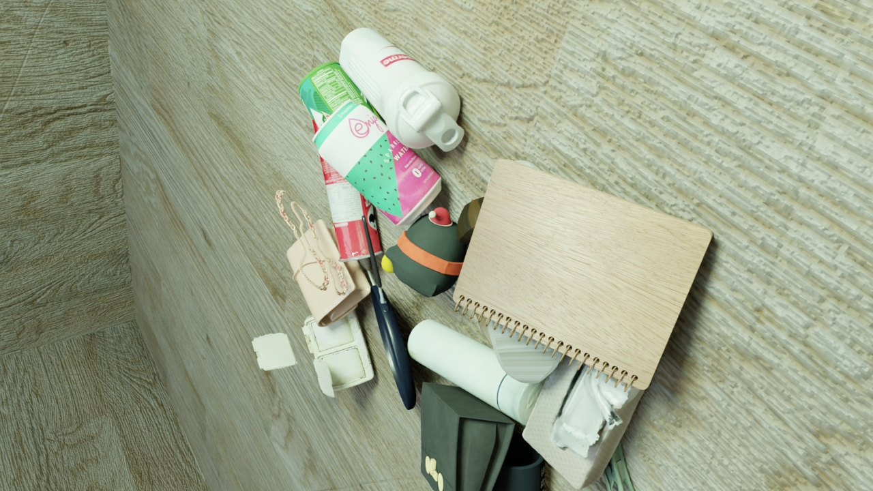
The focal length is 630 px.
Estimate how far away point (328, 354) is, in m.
1.03
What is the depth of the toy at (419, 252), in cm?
83.0
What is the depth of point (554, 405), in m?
0.63
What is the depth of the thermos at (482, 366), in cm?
82.8
